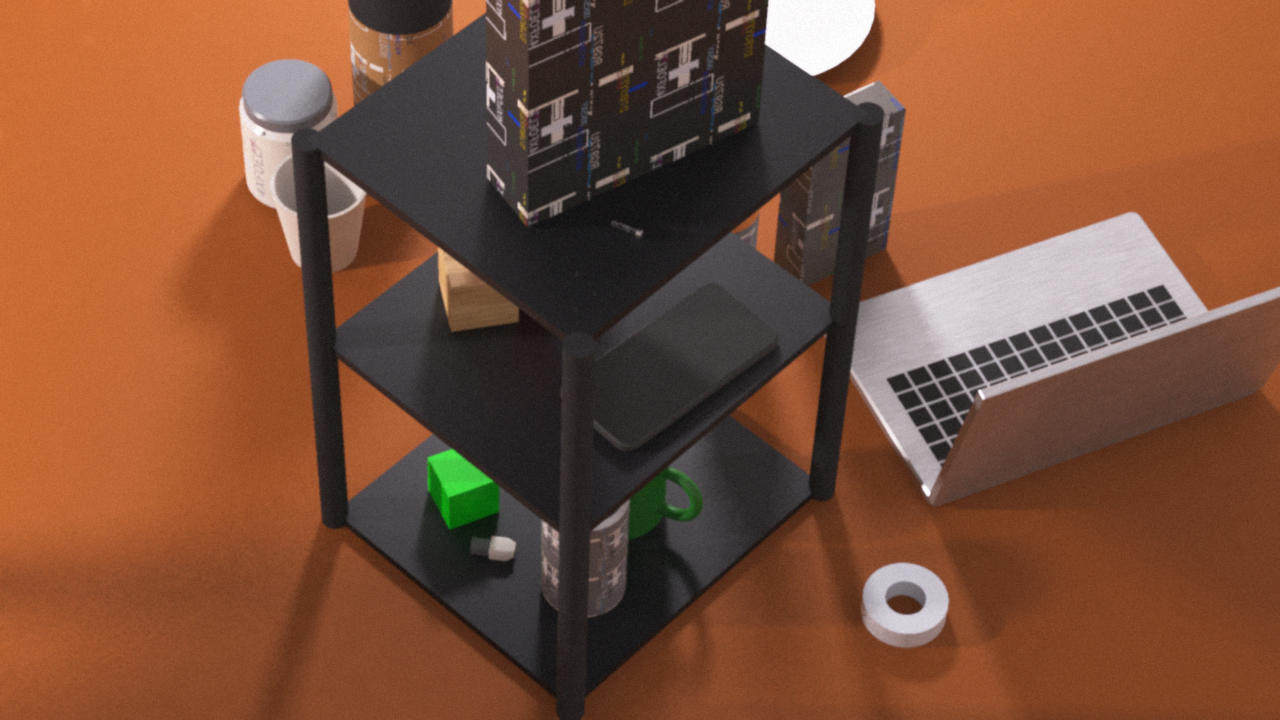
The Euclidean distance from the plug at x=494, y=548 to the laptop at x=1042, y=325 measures 0.5m.
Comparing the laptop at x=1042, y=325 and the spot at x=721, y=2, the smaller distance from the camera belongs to the spot at x=721, y=2.
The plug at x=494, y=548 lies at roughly 2.5m from the camera.
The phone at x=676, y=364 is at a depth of 2.3m.
